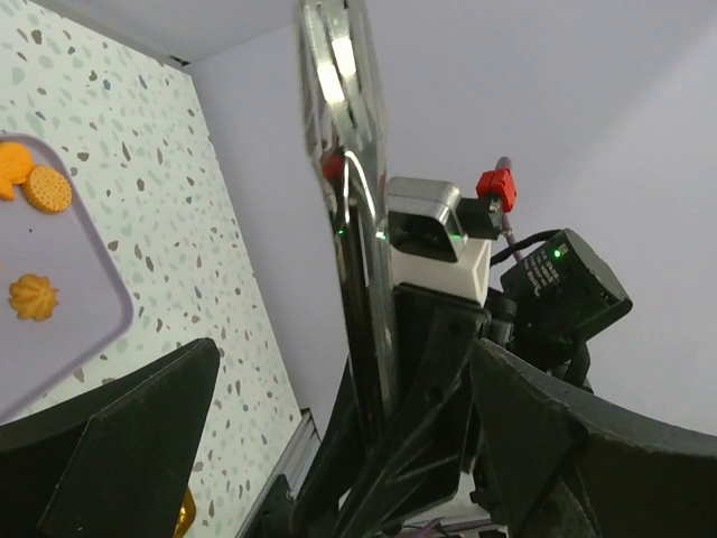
[request] Compared with point (376,201), is the cookies at (48,188) closer to the camera? Yes or no?
[reply] no
[request] Compared with point (398,214), is point (617,386) closer to the camera? Yes or no?
[reply] no
[request] Compared with point (381,318), is point (635,170) closer to the camera? Yes or no?
[reply] no
[request] Compared with point (372,513), is point (39,479) closer to the camera? Yes or no?
[reply] yes
[request] Can you measure point (39,479) to point (635,170)?
[reply] approximately 87.9 cm
